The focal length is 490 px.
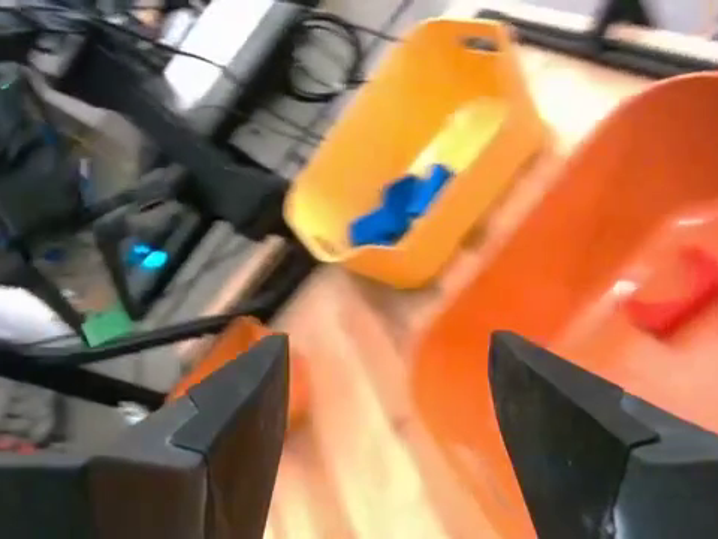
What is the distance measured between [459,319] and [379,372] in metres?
0.196

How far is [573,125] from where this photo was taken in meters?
0.490

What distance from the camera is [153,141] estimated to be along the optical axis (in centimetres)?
59.8

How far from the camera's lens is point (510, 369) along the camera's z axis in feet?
0.299

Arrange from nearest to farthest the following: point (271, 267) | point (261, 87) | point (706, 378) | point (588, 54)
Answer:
point (706, 378)
point (588, 54)
point (271, 267)
point (261, 87)

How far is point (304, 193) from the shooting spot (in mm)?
591

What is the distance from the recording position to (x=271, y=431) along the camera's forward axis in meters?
0.087

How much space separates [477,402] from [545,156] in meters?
0.267

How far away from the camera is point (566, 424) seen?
7.4 cm

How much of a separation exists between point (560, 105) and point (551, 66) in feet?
0.203

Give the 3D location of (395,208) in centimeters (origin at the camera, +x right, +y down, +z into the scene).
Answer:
(4.3, -7.2, 58.3)

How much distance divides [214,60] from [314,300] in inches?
24.54

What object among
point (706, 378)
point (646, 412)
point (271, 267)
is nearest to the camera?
point (646, 412)

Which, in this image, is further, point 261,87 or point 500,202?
point 261,87

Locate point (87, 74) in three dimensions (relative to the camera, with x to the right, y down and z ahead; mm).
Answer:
(-324, -233, 559)

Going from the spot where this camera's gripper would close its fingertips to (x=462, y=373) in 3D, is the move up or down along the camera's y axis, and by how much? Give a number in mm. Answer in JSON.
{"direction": "down", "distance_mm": 59}

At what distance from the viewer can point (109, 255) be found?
1.196 feet

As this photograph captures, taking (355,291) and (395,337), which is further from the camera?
(355,291)

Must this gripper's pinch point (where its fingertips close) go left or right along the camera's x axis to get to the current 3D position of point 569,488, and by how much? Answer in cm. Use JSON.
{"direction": "right", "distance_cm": 2.6}

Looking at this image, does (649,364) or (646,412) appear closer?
(646,412)

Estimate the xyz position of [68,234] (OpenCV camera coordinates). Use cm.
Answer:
(-21.9, -2.6, 35.1)

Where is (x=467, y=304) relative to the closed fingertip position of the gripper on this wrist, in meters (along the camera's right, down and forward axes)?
(0.072, 0.006, 0.243)

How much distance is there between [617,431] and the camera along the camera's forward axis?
0.209 feet

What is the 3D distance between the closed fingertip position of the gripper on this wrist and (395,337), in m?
0.430

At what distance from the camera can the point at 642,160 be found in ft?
1.117

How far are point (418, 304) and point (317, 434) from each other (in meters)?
0.189

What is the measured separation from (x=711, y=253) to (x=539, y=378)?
0.350 meters
